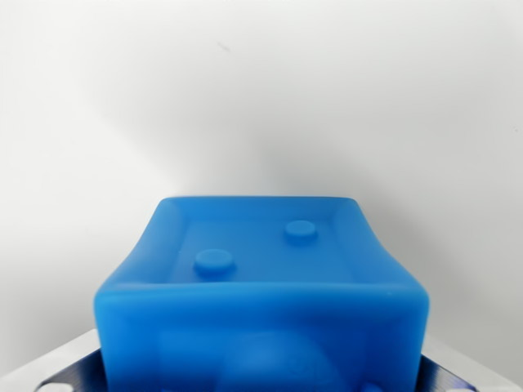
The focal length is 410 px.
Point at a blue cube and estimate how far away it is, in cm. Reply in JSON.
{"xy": [240, 294], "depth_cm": 6.9}
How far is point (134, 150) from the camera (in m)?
0.109
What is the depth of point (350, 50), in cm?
10.2
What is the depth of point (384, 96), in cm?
10.6
